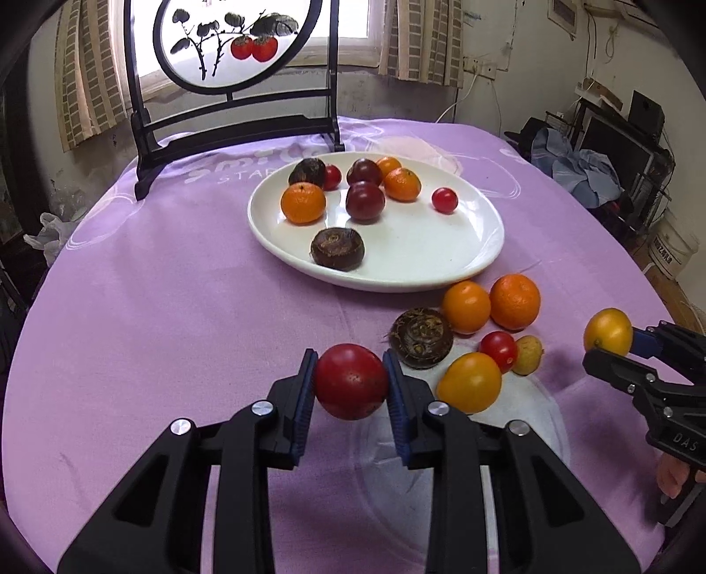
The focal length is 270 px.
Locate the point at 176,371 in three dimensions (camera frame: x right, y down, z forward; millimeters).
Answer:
(-124, 58, 160)

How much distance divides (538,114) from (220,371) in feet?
5.493

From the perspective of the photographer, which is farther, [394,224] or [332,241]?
[394,224]

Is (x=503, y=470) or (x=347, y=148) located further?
(x=347, y=148)

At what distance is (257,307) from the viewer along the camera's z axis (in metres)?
0.202

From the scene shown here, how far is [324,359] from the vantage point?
0.354 feet

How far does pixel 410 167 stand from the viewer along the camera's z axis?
33.6 centimetres

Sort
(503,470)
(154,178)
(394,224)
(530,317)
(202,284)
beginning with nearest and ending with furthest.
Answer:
(503,470) < (530,317) < (202,284) < (394,224) < (154,178)

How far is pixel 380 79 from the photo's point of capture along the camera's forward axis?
0.836m

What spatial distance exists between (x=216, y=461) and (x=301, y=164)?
11.71 inches

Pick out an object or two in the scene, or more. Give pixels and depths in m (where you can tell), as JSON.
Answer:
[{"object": "oval white plate", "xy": [463, 261]}, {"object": "round red tomato", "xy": [350, 380], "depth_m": 0.100}]

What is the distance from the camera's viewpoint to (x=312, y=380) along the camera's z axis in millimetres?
103

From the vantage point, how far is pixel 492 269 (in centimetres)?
24.2

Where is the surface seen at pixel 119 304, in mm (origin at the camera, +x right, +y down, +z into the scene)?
(-219, 13, 190)

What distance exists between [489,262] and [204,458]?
213 mm

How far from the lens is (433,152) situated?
1.340ft

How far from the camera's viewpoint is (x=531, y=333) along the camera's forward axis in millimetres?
192

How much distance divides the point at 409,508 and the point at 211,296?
0.691 ft
